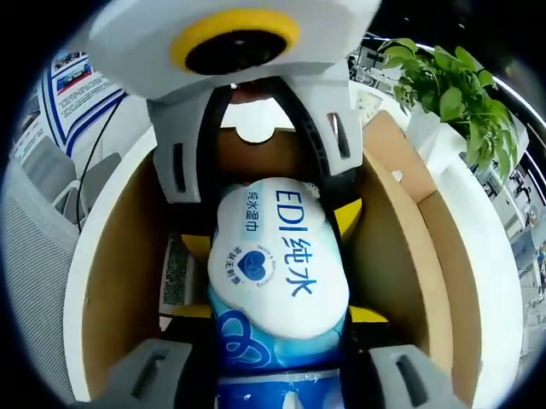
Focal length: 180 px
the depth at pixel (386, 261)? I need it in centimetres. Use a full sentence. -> The distance from the camera to pixel (386, 261) is 8.4 centimetres.
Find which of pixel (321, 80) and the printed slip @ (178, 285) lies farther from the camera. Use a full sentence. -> For pixel (321, 80) versus the printed slip @ (178, 285), the deeper object is the printed slip @ (178, 285).
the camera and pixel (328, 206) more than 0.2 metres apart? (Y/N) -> N
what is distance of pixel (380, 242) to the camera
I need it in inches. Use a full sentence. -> Seen from the camera, pixel (380, 242) lies at a depth of 3.6 inches.
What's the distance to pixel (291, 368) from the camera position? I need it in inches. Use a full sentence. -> Looking through the camera, pixel (291, 368) is about 2.5 inches away.
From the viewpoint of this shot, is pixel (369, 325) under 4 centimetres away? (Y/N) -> N
